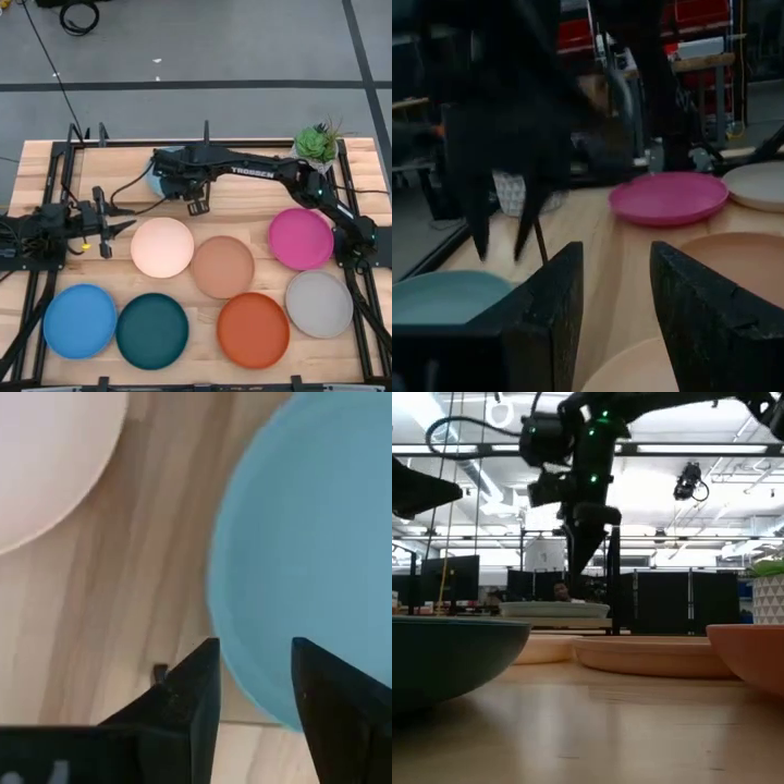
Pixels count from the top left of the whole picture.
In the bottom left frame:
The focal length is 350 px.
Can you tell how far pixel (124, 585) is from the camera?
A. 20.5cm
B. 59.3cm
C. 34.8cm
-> A.
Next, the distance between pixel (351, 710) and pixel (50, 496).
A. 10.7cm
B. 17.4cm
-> B.
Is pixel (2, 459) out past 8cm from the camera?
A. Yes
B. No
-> A.
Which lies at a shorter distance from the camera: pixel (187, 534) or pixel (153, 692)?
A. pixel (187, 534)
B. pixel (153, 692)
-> B.
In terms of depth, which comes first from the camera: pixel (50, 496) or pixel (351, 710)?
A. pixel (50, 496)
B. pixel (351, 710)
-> B.
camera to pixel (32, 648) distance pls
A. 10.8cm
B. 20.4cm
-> B.
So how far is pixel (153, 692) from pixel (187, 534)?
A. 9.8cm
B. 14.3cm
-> B.
